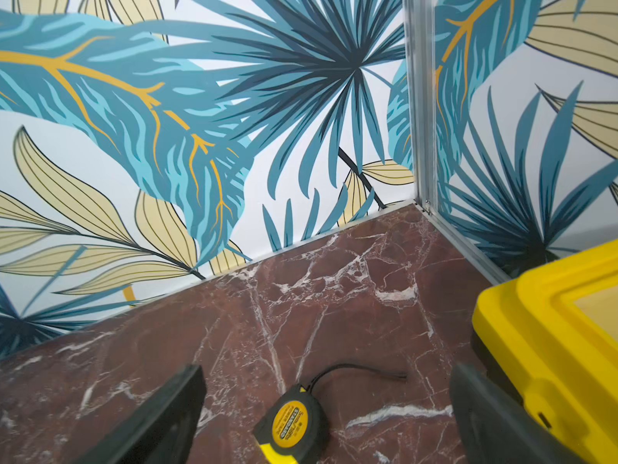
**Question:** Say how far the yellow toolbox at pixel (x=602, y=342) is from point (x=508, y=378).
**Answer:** 6.1cm.

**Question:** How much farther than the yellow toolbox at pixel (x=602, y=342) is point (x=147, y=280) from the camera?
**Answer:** 45.2cm.

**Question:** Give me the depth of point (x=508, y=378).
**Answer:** 17.2cm.

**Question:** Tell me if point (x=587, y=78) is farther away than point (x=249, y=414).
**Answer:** No.

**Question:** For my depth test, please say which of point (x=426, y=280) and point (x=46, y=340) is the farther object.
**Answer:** Point (x=46, y=340).

